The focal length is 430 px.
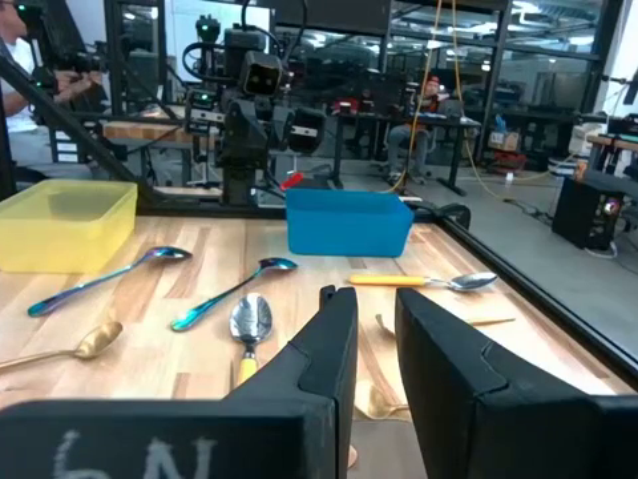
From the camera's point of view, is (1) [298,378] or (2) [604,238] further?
(2) [604,238]

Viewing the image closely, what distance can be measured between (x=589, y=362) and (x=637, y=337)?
2081 millimetres

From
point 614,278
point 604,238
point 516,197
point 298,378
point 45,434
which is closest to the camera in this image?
point 45,434

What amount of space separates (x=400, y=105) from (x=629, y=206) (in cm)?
208.4

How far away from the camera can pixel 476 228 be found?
329.6cm

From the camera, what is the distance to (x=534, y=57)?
4.265 metres

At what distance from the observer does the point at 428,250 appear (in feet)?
2.102

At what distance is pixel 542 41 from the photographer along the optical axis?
4.207 meters

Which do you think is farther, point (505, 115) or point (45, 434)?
point (505, 115)

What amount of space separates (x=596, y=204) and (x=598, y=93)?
1.866 metres

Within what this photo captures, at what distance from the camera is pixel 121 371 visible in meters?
0.349

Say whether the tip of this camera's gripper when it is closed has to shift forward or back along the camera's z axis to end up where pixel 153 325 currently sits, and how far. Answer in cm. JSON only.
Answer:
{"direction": "forward", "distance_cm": 30.3}

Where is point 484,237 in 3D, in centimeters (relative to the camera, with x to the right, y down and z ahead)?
(122.1, -1.5, 311.6)

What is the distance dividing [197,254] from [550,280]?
250.1 cm

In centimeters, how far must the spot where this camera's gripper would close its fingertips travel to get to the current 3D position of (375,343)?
31.1

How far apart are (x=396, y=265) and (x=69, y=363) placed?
38.4 cm

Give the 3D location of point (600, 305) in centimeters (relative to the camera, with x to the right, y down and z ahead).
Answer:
(153.9, 36.0, 226.8)

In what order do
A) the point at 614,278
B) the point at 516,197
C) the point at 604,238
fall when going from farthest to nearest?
the point at 516,197 → the point at 604,238 → the point at 614,278

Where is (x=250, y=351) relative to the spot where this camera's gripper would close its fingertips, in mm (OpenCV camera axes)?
(-75, 80, 271)

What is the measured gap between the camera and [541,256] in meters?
2.858

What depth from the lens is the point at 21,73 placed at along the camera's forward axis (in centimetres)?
65.6

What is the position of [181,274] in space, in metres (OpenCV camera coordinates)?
(-0.158, 0.041, 0.510)

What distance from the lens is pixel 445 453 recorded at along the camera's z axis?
0.072m

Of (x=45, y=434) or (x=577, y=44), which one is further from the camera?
(x=577, y=44)

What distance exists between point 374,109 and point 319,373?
151.38 inches

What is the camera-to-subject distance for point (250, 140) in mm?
712

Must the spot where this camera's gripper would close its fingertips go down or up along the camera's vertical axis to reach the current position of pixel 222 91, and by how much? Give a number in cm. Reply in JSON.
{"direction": "up", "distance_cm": 21.7}
